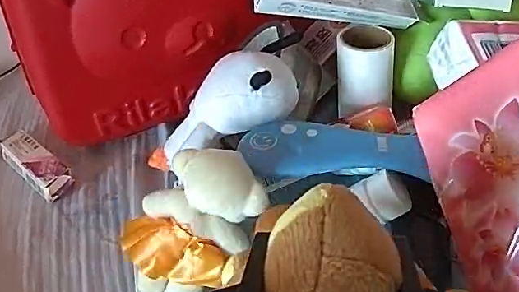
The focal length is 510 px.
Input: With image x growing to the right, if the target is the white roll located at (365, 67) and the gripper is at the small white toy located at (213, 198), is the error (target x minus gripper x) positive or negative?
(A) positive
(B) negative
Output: A
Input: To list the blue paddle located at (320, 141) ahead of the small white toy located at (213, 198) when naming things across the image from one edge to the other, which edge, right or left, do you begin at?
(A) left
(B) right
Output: B
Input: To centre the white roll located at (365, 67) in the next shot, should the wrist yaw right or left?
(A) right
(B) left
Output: A
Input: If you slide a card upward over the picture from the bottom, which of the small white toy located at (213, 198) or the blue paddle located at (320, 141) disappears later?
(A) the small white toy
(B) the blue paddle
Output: B
